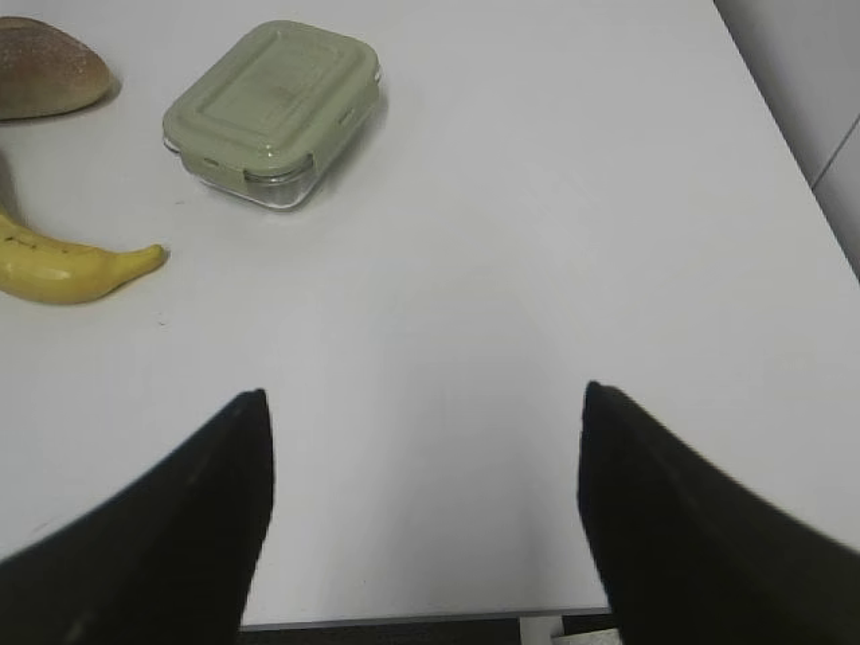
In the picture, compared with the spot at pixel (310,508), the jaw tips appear higher.
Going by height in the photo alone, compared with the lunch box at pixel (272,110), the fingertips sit lower.
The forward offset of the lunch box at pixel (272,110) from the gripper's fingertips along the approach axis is 334 mm.
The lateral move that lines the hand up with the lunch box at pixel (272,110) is 92 mm left.
